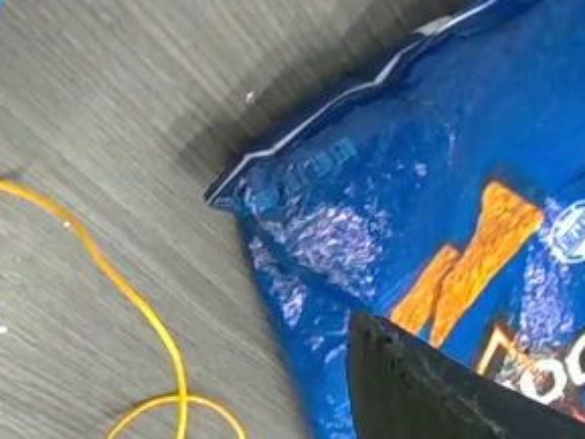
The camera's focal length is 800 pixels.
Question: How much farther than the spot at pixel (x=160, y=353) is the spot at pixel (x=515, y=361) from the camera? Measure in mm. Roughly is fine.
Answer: 106

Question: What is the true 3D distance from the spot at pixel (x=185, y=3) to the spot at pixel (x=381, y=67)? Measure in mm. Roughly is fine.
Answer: 71

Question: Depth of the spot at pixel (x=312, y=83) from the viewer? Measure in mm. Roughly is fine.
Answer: 278

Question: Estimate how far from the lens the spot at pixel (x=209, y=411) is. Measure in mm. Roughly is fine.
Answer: 306

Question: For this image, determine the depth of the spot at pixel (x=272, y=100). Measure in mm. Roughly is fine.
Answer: 268

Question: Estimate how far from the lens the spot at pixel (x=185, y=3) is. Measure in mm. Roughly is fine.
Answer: 233

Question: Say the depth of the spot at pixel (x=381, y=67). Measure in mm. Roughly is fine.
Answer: 267

